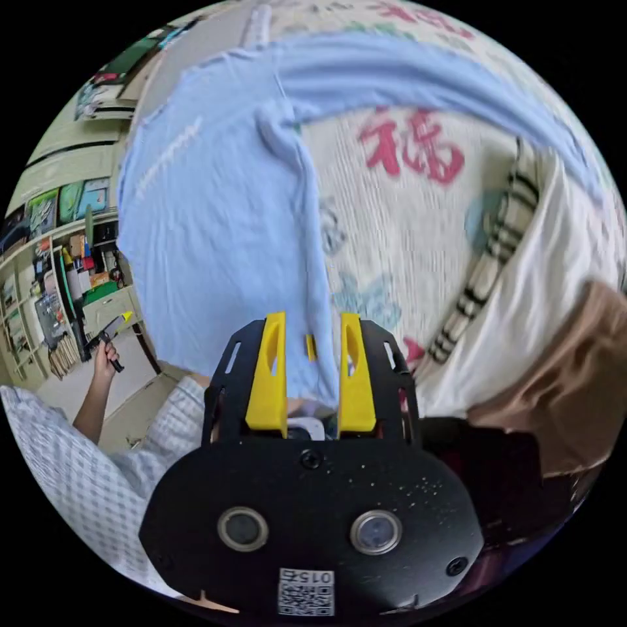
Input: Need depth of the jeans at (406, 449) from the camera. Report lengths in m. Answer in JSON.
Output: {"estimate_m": null}
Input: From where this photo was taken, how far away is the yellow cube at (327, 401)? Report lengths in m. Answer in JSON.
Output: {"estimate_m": null}
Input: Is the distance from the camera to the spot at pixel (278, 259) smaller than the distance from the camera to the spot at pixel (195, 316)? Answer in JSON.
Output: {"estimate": true}
